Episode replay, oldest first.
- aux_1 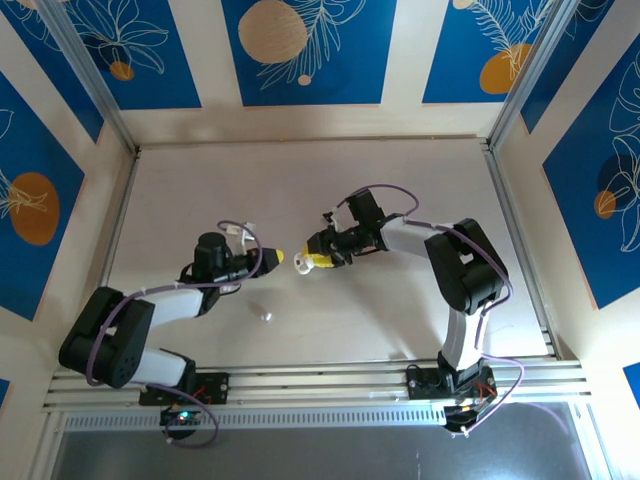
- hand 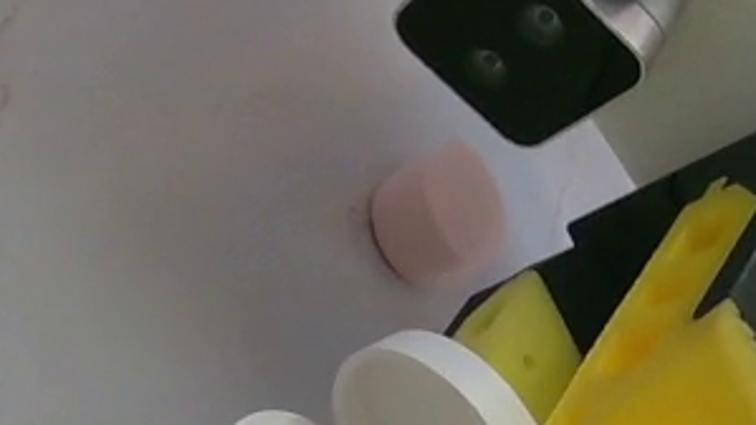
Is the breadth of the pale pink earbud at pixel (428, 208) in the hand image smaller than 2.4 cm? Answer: no
